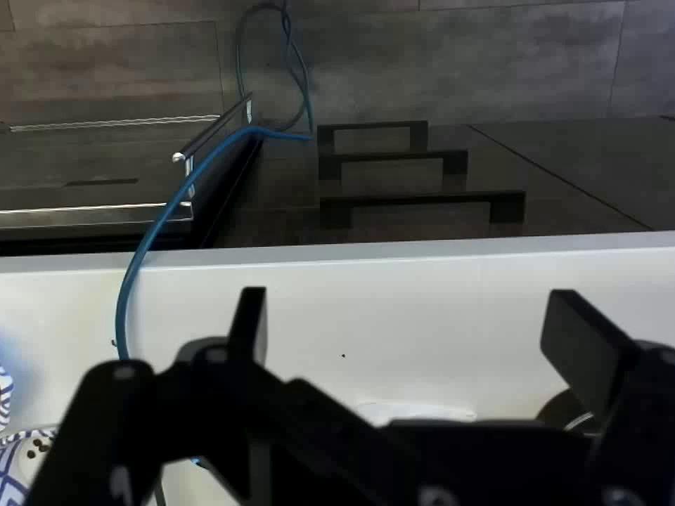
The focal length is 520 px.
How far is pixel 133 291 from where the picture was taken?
44.0 cm

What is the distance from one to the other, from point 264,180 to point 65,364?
40.9cm

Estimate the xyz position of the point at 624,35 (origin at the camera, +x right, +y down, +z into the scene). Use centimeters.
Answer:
(64.1, -48.9, 120.4)

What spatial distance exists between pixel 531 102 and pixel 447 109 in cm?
19.6

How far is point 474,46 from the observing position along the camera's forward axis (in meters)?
1.201

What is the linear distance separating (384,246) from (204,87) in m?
0.949

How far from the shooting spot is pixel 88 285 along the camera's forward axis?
430 millimetres

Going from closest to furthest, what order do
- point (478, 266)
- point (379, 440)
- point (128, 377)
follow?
point (379, 440) → point (128, 377) → point (478, 266)

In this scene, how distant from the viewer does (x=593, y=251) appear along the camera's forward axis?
45.6 cm

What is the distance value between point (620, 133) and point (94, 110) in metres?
1.189

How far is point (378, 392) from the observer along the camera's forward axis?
0.498 metres

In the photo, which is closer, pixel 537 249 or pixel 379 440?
pixel 379 440

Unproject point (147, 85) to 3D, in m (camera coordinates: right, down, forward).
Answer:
(-0.468, -0.412, 1.243)

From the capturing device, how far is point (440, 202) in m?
0.627

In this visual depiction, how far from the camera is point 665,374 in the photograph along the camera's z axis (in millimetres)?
114

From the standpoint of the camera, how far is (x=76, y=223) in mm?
479

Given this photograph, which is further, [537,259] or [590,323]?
[537,259]

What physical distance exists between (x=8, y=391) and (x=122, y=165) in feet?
1.116

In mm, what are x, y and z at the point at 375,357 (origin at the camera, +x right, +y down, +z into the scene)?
(34, 97, 482)

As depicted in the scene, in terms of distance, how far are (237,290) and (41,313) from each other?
172 mm

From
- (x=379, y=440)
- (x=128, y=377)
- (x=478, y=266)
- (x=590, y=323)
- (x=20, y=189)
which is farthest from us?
(x=20, y=189)

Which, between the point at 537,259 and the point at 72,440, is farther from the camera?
the point at 537,259

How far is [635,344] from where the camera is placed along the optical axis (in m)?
0.132
